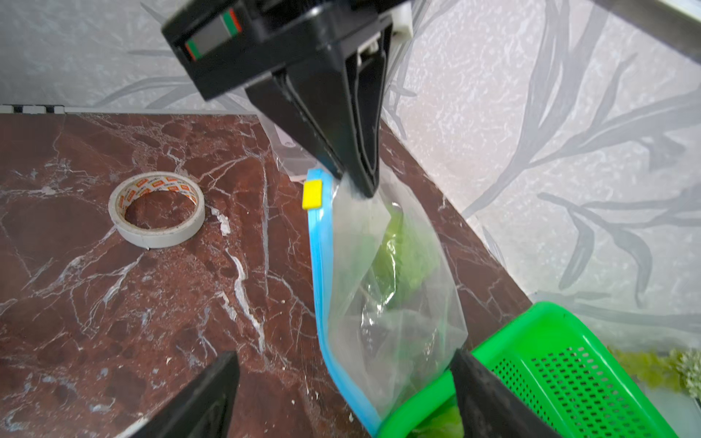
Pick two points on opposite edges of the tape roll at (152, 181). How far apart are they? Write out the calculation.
Physical size ≈ 9.5 cm
Edges: (150, 172), (165, 247)
Size in the image = √((165 − 150)² + (247 − 172)²) = 76 px
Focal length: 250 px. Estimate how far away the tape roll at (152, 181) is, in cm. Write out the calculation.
Distance = focal length × physical size ÷ size in the image = 250 × 9.5 ÷ 76 = 31.2 cm
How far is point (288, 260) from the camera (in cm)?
33.8
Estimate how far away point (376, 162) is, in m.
0.141
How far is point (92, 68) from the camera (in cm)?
38.4
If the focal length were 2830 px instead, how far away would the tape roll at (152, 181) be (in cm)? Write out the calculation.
Distance = focal length × physical size ÷ size in the image = 2830 × 9.5 ÷ 76 = 353.8 cm
